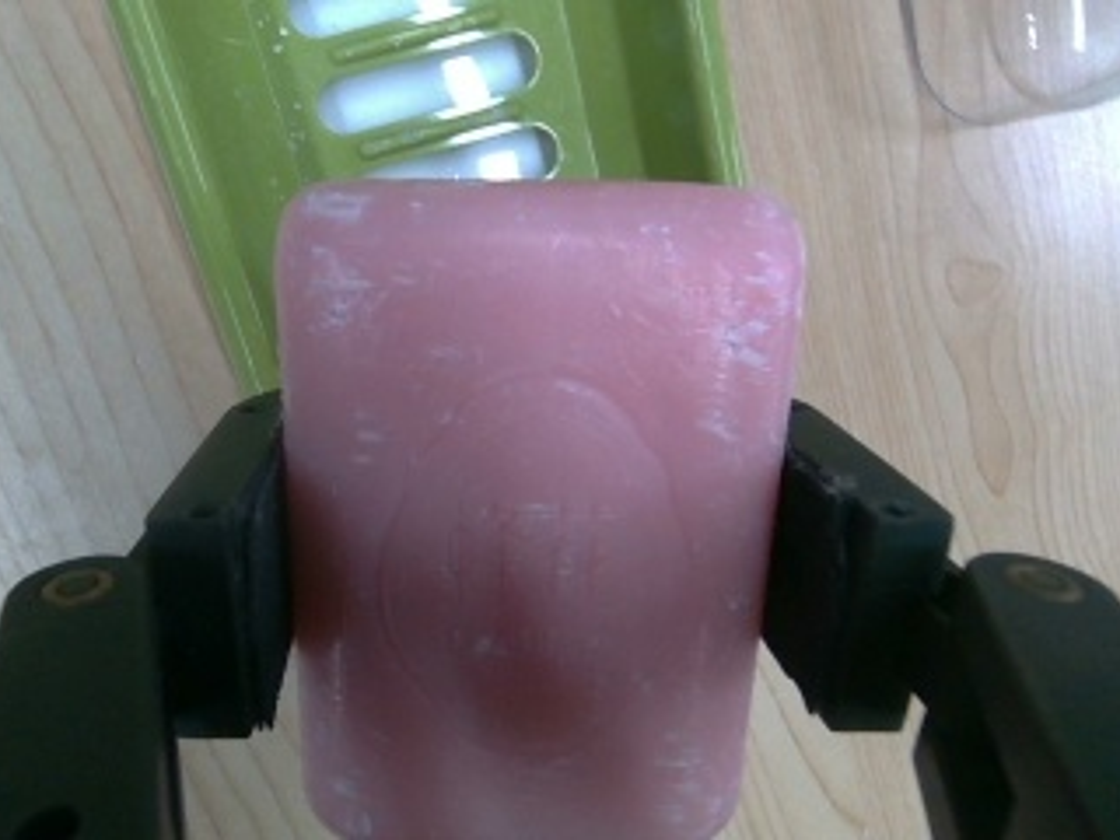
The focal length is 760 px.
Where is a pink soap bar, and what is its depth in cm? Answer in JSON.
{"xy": [540, 327], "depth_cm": 6.9}
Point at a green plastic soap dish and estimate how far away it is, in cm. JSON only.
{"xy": [299, 92], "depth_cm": 11.8}
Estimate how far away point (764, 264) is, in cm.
6.9
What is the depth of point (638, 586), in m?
0.075
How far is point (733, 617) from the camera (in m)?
0.079
